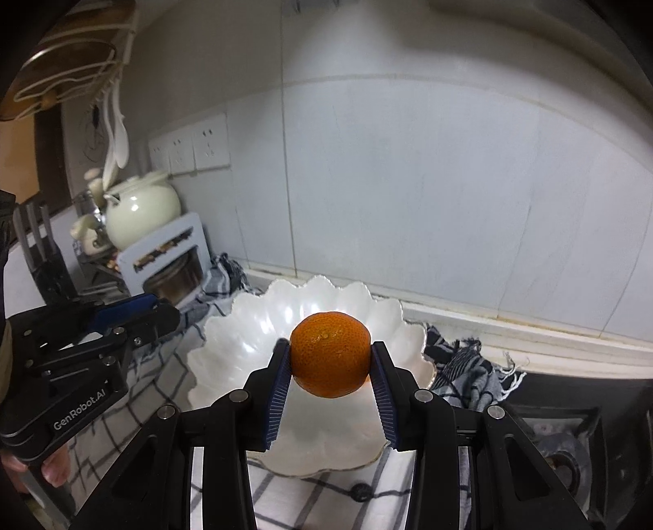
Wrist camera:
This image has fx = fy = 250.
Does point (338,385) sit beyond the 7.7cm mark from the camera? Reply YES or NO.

YES

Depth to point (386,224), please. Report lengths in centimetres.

about 32.5cm

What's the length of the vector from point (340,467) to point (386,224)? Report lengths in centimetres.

about 28.7cm

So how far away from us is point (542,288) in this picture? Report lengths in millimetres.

about 271mm

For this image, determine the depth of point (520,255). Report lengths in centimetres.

about 26.6cm

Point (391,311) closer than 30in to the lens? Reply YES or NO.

YES

